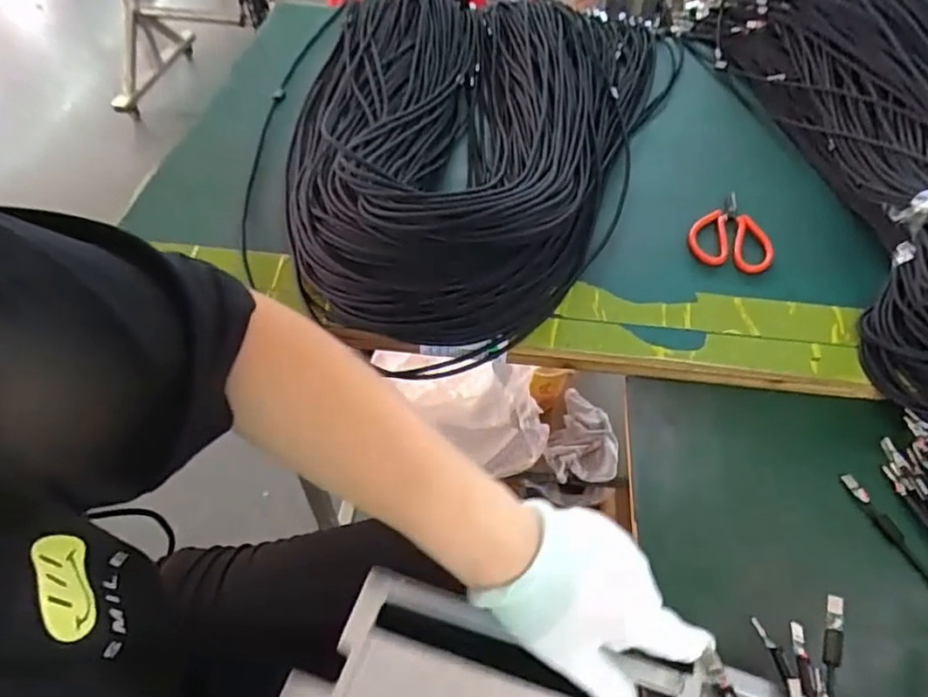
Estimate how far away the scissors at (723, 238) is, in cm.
60.4
